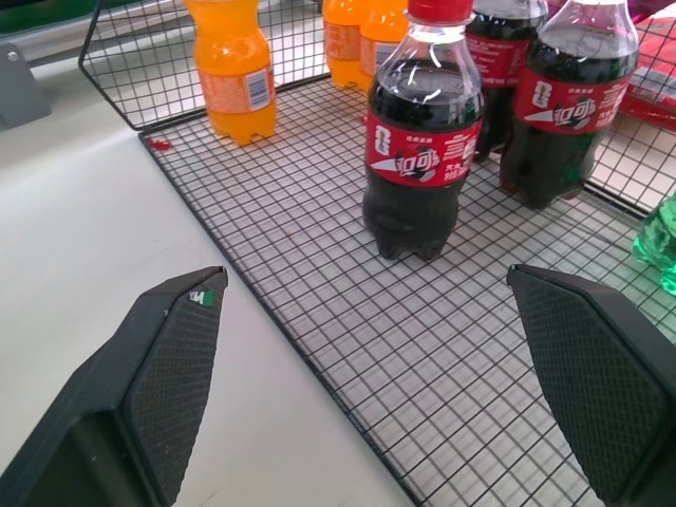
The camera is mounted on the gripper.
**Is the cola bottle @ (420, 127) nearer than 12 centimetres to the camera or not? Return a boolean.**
false

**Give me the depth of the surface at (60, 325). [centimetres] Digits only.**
25

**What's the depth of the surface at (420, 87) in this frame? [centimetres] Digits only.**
21

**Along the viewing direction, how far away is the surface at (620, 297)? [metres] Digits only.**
0.07

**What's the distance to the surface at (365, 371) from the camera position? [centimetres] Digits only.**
23

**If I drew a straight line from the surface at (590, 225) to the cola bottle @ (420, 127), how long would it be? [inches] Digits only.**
7

